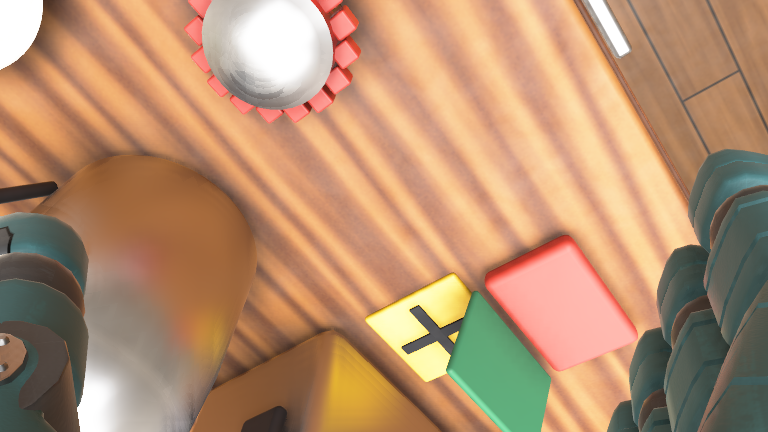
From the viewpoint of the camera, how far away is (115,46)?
467 mm

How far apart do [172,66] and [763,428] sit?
485 millimetres

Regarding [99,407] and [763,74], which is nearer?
[99,407]

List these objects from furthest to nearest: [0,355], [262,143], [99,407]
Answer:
[262,143] > [99,407] > [0,355]

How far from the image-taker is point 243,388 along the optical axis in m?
0.621

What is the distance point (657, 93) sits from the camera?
4.496ft

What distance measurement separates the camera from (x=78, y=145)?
52.1 centimetres

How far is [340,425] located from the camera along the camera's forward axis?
0.529 meters

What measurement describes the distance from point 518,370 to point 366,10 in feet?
1.143

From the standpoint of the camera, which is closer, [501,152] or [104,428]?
[104,428]

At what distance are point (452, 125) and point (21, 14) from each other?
0.339 metres

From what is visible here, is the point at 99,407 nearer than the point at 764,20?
Yes

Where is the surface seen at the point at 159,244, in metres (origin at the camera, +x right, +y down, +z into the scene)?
(-0.165, 0.021, 0.433)

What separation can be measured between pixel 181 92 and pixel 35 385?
1.363 ft

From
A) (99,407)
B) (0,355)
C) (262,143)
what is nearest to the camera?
(0,355)

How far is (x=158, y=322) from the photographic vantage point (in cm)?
39.6

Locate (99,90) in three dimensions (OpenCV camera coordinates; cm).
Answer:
(-23.6, -10.4, 49.0)

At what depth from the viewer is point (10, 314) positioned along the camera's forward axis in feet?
0.397

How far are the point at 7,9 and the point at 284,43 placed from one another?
23.8 cm

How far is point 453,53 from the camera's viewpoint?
17.56 inches

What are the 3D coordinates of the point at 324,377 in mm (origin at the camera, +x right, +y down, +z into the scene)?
(-56, 151, 551)

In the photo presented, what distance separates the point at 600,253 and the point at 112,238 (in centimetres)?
40.4

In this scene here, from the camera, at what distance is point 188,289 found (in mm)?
431
